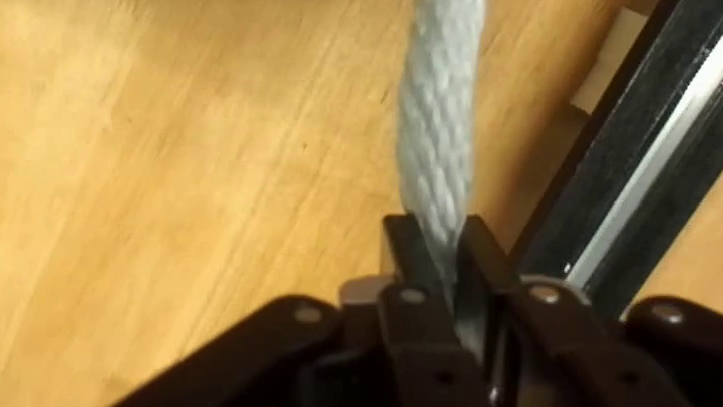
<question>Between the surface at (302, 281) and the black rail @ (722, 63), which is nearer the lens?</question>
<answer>The black rail @ (722, 63)</answer>
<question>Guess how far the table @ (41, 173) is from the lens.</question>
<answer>Roughly 346 mm</answer>
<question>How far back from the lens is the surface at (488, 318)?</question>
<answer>Roughly 141 mm</answer>
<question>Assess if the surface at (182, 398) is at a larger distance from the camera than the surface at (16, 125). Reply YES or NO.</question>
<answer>NO</answer>
